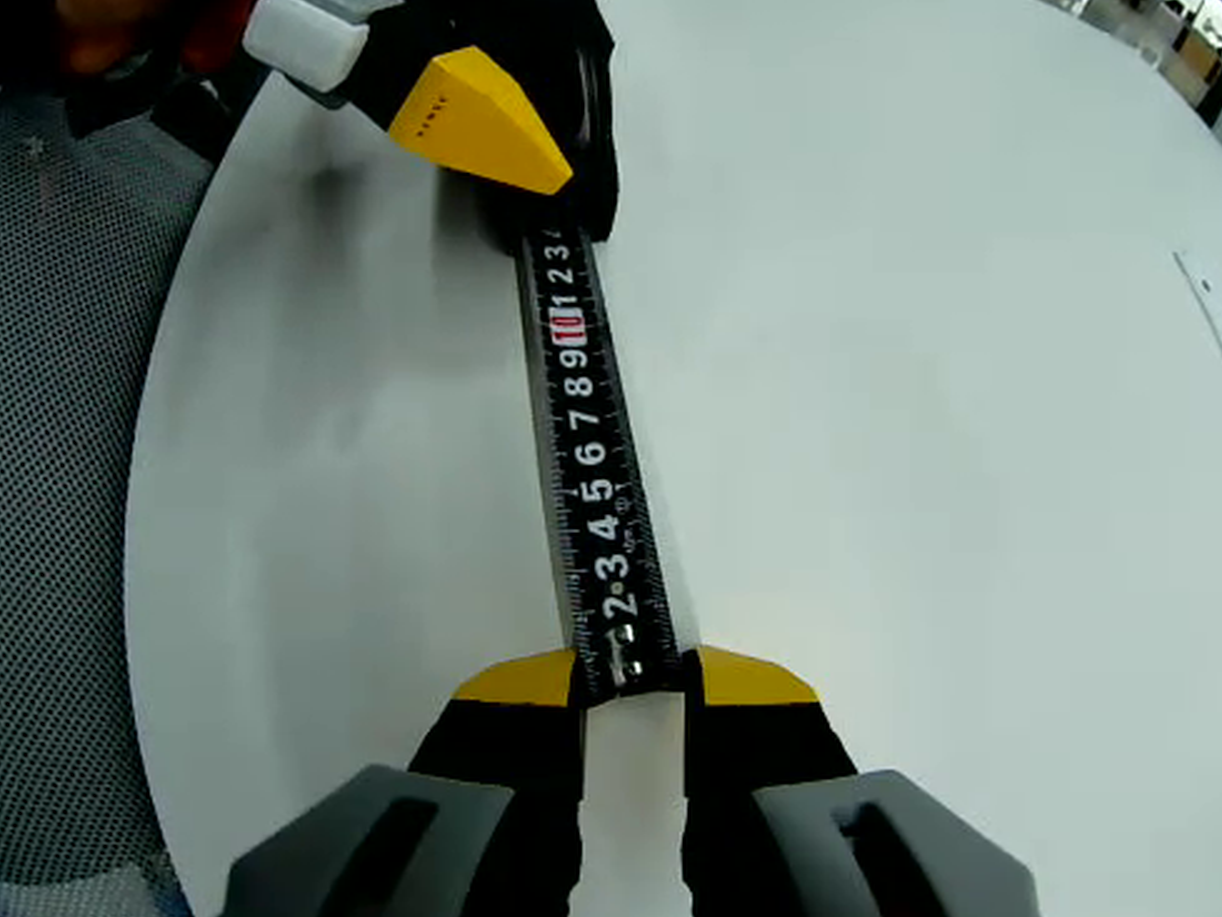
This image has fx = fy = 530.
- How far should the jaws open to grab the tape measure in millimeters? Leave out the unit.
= 23
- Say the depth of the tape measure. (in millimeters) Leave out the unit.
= 115
